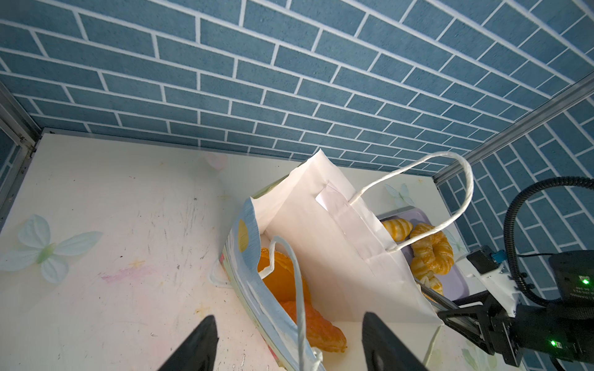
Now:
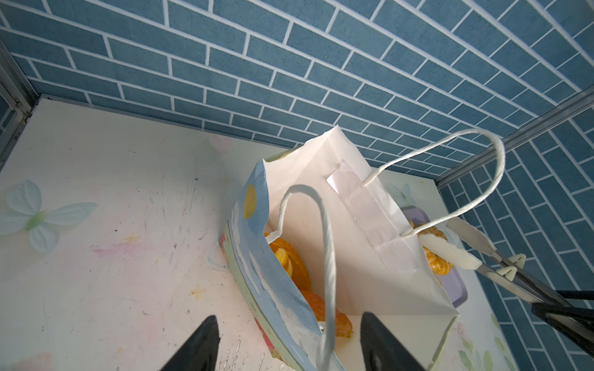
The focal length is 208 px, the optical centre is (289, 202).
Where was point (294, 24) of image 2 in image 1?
[280, 46]
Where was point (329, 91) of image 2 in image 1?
[319, 104]
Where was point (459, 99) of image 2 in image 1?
[451, 101]
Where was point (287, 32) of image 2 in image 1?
[274, 54]
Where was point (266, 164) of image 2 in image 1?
[254, 201]
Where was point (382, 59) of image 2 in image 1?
[370, 71]
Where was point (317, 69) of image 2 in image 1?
[306, 85]
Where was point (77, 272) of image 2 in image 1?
[87, 300]
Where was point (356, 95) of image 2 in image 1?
[347, 106]
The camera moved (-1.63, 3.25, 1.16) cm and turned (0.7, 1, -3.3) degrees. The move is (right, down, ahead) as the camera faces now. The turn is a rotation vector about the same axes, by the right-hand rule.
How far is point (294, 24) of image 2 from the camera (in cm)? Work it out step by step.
Same point in image 1: (280, 46)
Lens distortion: small, but non-square pixels can throw off triangulation
Depth by eye ~ 34.9 cm
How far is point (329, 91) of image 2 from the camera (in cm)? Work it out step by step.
Same point in image 1: (319, 104)
Lens distortion: small, but non-square pixels can throw off triangulation
Depth by eye ~ 45.9 cm
